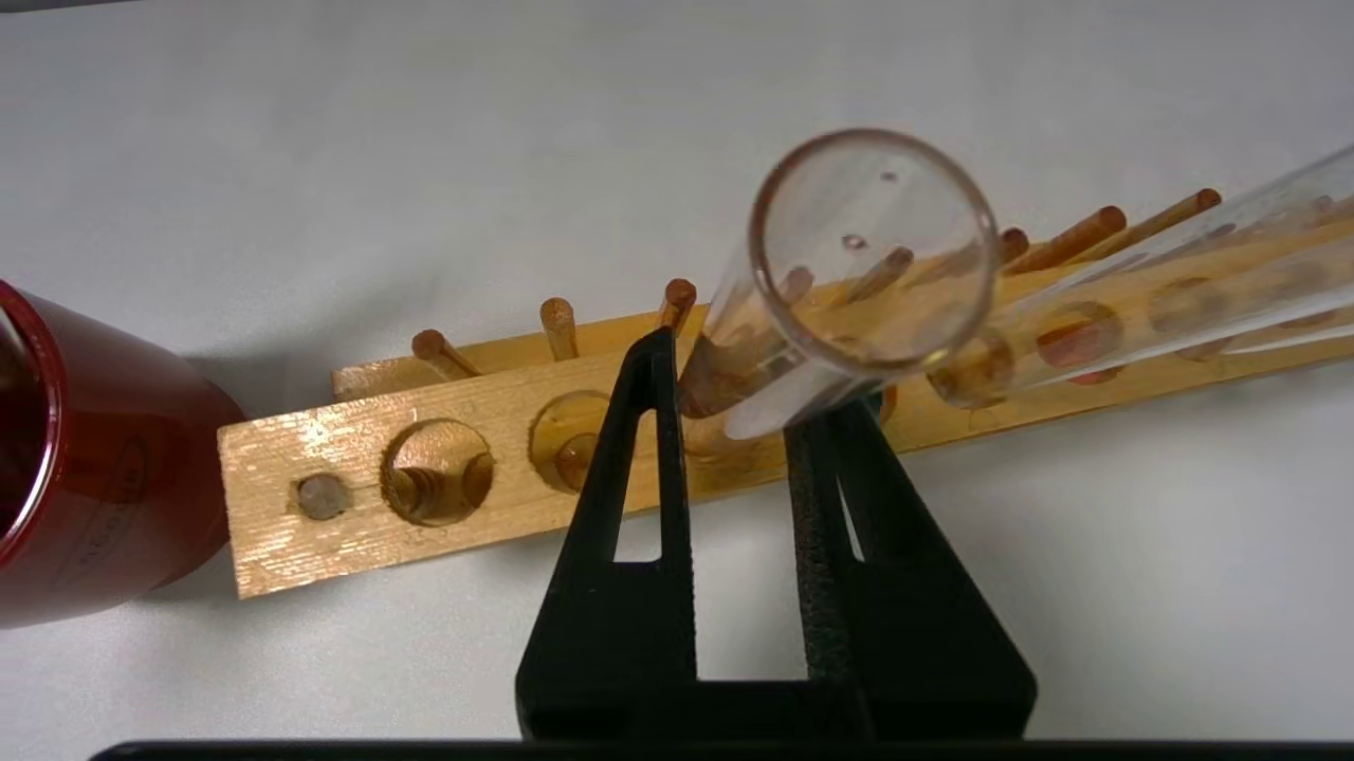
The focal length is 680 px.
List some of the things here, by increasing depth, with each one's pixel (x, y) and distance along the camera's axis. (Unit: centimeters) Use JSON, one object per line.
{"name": "wooden test tube rack", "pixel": [415, 459], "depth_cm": 14.4}
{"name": "red cup", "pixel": [111, 490], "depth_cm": 14.9}

